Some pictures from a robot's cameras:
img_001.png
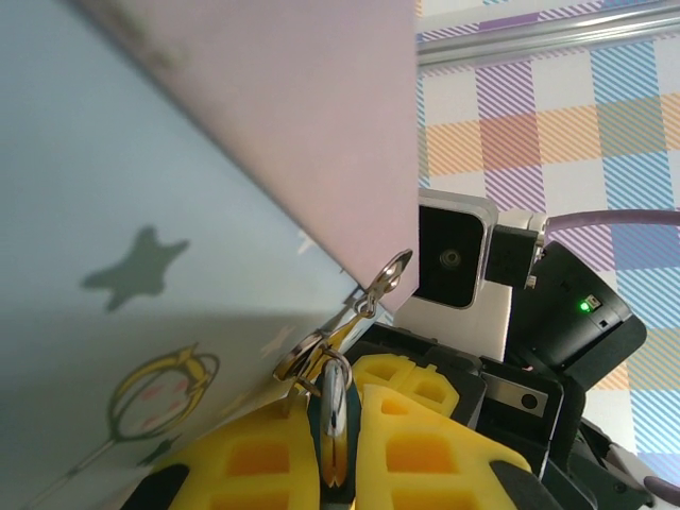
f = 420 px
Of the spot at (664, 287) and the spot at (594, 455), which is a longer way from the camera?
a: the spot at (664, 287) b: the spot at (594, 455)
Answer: a
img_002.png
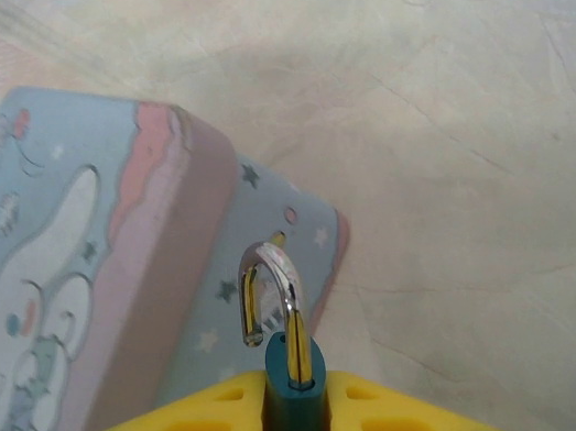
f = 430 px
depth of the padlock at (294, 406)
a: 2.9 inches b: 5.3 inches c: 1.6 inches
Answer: a
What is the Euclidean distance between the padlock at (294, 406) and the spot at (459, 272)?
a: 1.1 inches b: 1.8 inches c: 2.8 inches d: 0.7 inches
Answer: c
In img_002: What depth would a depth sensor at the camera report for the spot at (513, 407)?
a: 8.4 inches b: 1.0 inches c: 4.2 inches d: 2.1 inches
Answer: c
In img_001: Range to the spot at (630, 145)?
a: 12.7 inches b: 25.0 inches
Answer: b
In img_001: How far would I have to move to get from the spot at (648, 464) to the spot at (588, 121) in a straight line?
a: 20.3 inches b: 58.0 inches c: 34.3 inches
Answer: a
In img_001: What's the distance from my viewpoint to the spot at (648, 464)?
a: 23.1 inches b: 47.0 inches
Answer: a
